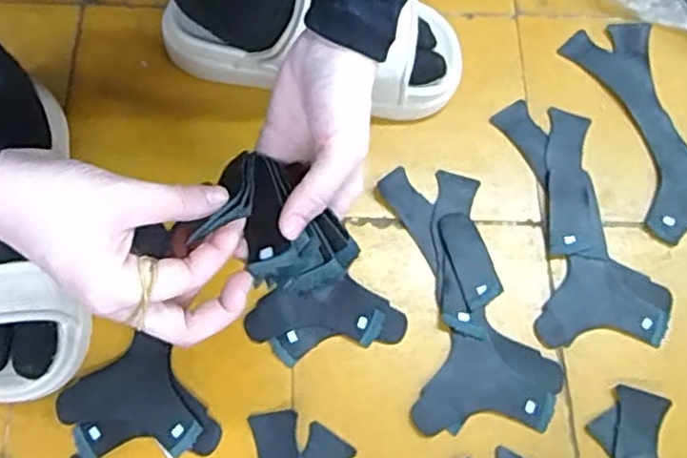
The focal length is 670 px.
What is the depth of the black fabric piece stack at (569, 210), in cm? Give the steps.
Edges: (516, 101), (568, 345)
Actual size ≈ 20.2 cm
Size in the image = √((568 - 516)² + (345 - 101)²) = 249 px
Distance = focal length × actual size / size in the image = 670 × 20.2 / 249 = 54.4 cm
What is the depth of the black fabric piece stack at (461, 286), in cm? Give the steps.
Edges: (395, 168), (435, 435)
Actual size ≈ 20.9 cm
Size in the image = √((435 - 395)² + (435 - 168)²) = 270 px
Distance = focal length × actual size / size in the image = 670 × 20.9 / 270 = 51.9 cm
